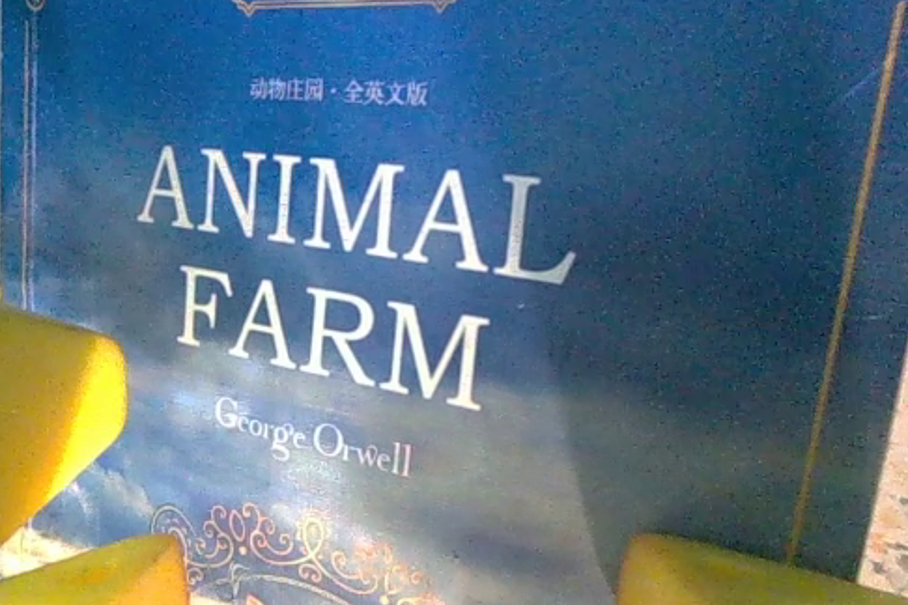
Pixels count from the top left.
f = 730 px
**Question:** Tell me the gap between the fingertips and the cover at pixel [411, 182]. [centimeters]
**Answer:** 5.1 centimeters

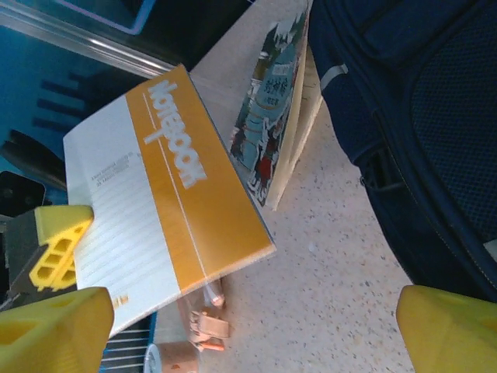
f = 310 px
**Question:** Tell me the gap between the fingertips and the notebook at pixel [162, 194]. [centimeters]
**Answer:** 14.1 centimeters

